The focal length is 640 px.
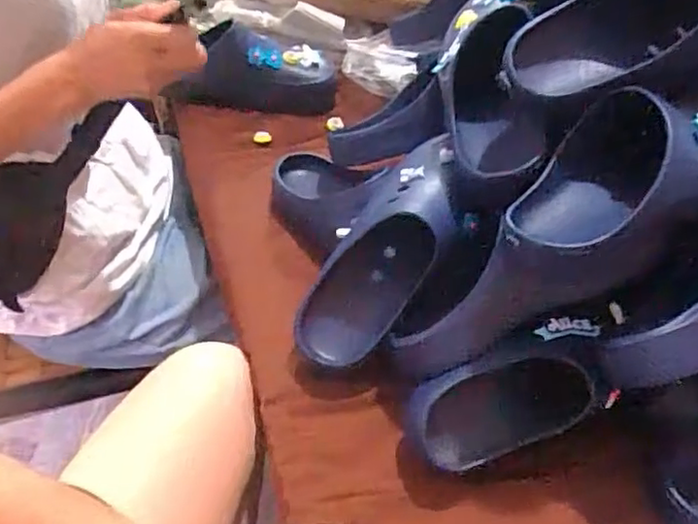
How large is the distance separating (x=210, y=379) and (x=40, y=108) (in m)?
0.294

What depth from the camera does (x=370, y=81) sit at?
3.143ft

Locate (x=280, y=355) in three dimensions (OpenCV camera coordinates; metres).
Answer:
(-0.068, 0.093, 0.645)

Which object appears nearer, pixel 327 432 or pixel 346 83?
pixel 327 432

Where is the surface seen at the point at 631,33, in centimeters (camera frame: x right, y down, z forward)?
(24.2, -19.6, 52.7)

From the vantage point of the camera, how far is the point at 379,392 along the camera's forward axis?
61.6 cm

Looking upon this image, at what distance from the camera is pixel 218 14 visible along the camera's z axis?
1.088 metres

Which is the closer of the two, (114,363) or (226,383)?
(226,383)

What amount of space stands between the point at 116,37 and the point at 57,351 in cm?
44.3

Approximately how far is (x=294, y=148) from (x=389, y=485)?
47.7 centimetres

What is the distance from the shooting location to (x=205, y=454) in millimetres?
605

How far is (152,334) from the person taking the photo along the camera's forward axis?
0.836 meters

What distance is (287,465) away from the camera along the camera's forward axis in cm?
58.9

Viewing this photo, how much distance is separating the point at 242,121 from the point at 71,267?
1.077 ft

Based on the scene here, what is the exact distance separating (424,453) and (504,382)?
0.308 feet

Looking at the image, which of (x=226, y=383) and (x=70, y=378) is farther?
(x=70, y=378)

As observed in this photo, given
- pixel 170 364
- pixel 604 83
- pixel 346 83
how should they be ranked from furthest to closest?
pixel 346 83 > pixel 170 364 > pixel 604 83

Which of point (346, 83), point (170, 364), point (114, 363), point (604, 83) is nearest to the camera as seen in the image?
point (604, 83)

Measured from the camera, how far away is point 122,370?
0.881 metres

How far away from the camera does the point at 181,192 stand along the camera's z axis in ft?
3.130

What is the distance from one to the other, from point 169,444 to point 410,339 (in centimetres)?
24.3

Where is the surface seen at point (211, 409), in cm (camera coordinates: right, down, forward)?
(-13.2, 14.0, 62.8)

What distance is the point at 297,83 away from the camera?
952 mm
